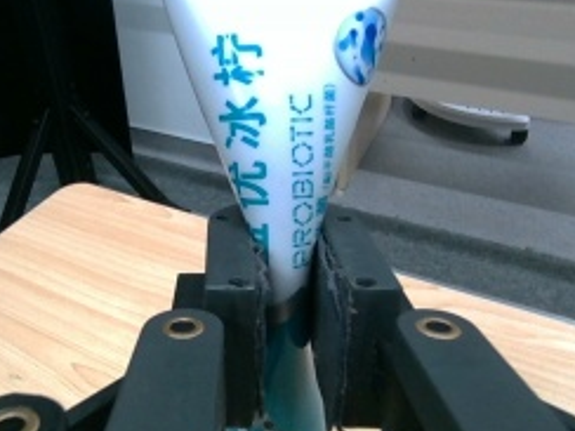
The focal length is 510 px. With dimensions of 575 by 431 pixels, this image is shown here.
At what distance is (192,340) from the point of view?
0.220 feet

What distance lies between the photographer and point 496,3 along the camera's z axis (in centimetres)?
113.3

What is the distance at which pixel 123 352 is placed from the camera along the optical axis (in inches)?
13.82

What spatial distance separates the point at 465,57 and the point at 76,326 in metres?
1.11

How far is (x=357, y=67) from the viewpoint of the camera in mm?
78

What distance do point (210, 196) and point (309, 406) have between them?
4.740 feet

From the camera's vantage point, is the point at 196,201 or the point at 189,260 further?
the point at 196,201

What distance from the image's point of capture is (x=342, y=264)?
8.2 cm

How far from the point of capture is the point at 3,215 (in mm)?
1326

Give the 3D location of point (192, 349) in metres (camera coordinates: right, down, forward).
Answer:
(-0.012, 0.017, 0.065)

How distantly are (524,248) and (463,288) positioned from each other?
0.23 m

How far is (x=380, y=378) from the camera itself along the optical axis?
0.258 feet

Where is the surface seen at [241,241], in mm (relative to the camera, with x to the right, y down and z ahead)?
(-8, 5, 89)

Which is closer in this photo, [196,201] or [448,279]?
[448,279]

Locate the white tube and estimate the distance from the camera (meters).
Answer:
[291, 109], 0.078 meters

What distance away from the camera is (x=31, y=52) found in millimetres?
1200

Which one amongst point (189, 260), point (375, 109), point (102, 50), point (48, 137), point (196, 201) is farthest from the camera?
point (375, 109)

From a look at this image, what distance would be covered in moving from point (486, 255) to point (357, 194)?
1.262 feet
